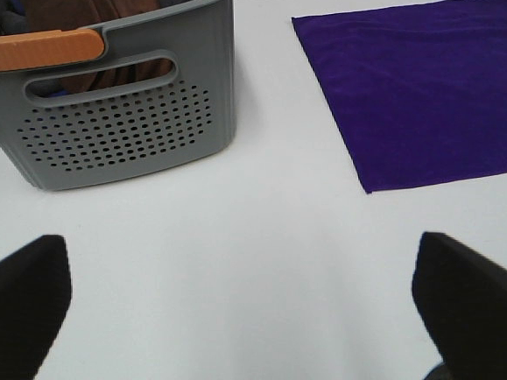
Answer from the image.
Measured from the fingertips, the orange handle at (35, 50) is 25.5 centimeters away.
